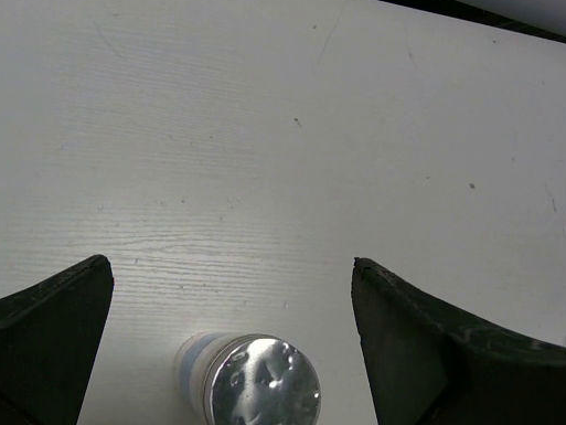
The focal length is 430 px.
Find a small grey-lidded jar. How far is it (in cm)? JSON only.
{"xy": [249, 384], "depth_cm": 20.4}
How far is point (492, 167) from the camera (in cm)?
47.5
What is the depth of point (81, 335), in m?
0.12
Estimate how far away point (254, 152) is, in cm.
40.2
